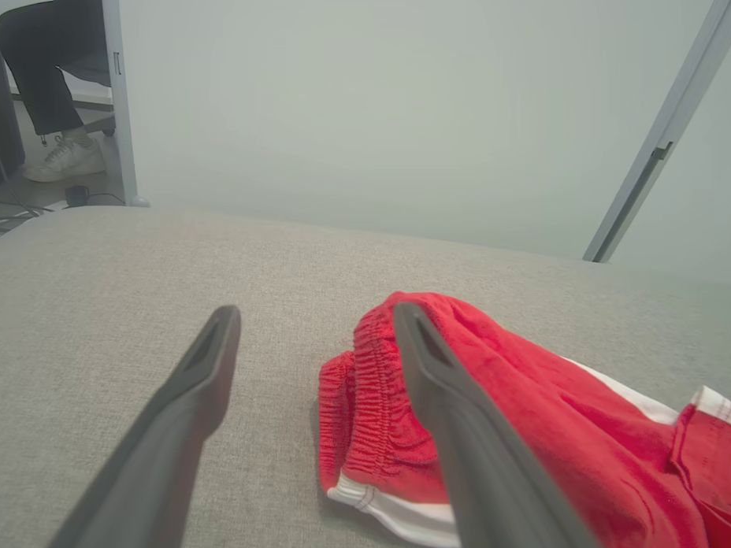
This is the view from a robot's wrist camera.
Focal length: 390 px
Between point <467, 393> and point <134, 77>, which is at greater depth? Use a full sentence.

As for point <467, 393> and point <134, 77>, the farther away is point <134, 77>.

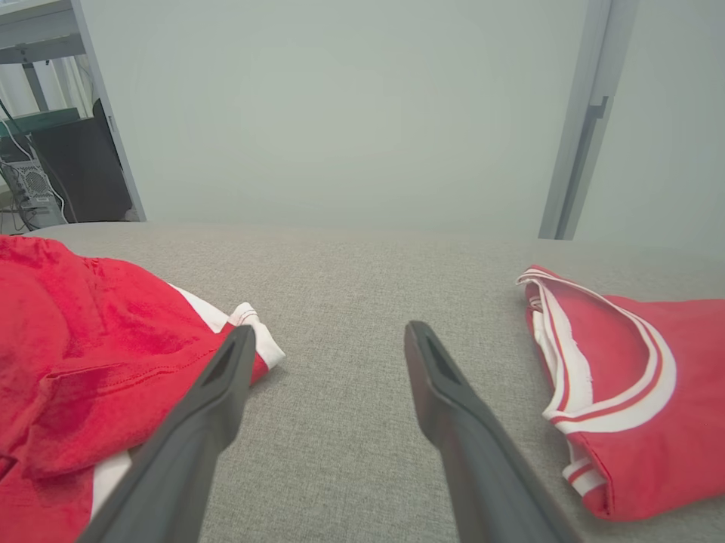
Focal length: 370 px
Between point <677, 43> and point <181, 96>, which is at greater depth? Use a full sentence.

As for point <677, 43> and point <181, 96>, the farther away is point <181, 96>.

